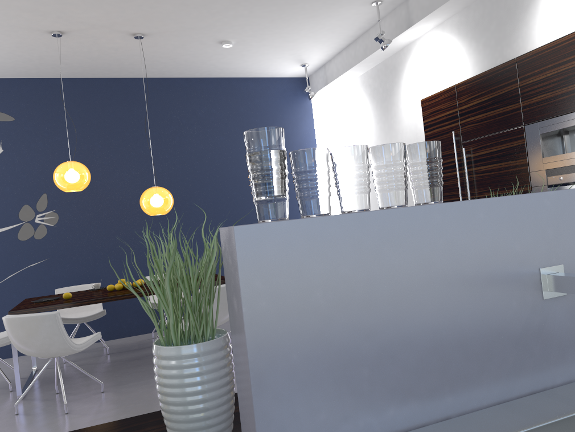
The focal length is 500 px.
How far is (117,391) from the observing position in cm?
437

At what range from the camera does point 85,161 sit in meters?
6.69

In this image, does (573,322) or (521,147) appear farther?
(521,147)

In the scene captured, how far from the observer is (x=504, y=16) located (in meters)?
4.55

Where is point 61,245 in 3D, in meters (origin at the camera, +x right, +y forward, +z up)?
(-2.93, 6.54, -0.38)

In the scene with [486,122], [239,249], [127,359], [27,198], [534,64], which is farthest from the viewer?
[27,198]

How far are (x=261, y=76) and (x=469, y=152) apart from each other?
11.9 ft

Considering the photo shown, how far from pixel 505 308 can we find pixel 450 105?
4.66 meters

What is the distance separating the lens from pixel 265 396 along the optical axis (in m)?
0.80

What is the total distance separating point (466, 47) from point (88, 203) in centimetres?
495

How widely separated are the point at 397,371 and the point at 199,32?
5400 millimetres

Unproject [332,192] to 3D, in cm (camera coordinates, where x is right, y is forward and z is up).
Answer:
(73, 821, 37)

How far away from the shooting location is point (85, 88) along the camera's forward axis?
6.73 m

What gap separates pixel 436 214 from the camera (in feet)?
3.06

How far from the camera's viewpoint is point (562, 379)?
1.02 meters

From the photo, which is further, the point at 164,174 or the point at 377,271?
the point at 164,174

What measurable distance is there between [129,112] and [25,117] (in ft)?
4.20

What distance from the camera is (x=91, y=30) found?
207 inches

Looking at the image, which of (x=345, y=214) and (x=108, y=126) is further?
(x=108, y=126)

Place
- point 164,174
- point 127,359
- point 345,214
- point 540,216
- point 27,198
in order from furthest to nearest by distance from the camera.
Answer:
point 164,174
point 27,198
point 127,359
point 540,216
point 345,214

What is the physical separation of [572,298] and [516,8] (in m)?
4.17

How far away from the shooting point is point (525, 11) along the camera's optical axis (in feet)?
14.2

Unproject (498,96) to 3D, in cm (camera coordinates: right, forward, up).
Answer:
(193, 463, 109)
